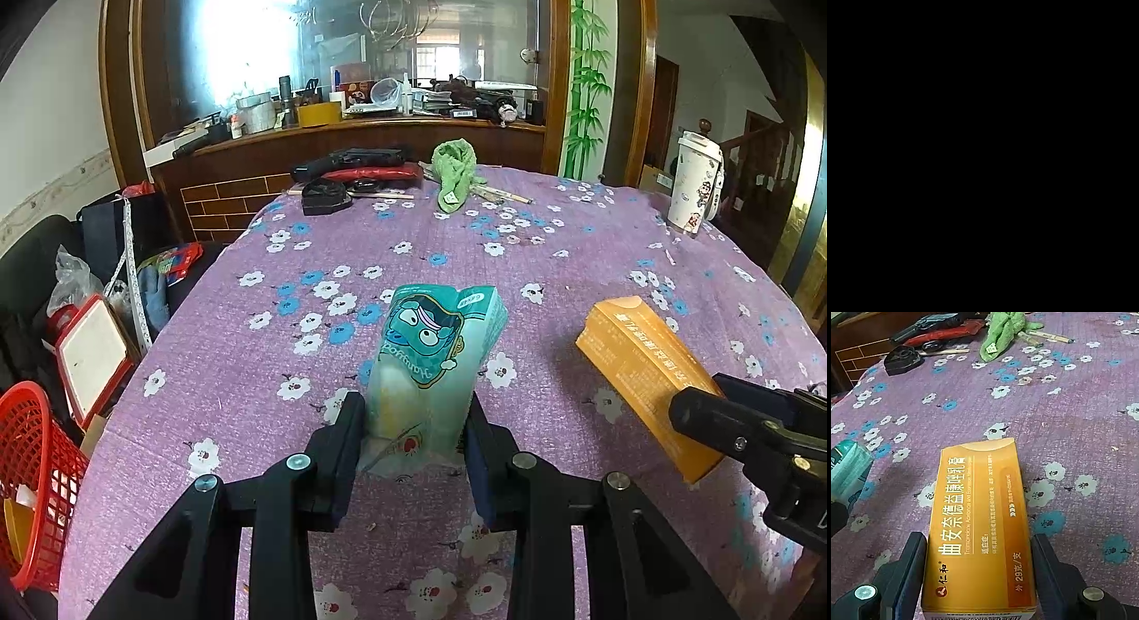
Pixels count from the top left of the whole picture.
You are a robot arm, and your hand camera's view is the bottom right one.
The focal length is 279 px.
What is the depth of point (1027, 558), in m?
0.11
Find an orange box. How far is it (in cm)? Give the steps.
Position in the image: (981, 531)
Edges: (928, 538), (1029, 529)
Apparent span = sqrt((1029 - 928)^2 + (538 - 529)^2) = 101 px
Actual span ≈ 4.5 cm
Distance from the camera = focal length * actual span / apparent span = 279 * 4.5 / 101 = 12.4 cm
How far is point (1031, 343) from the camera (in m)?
0.42
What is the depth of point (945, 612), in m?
0.09
